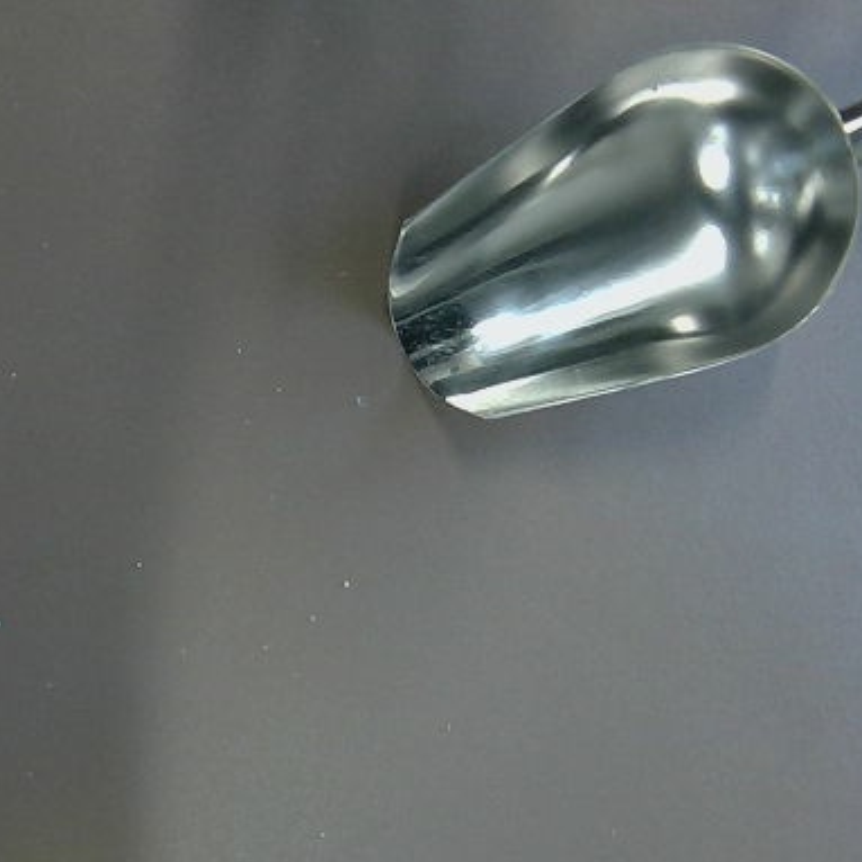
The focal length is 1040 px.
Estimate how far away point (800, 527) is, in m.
0.369
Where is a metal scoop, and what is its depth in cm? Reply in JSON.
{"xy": [665, 226], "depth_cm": 33.3}
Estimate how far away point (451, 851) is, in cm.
36.3
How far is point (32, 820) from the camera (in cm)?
35.1
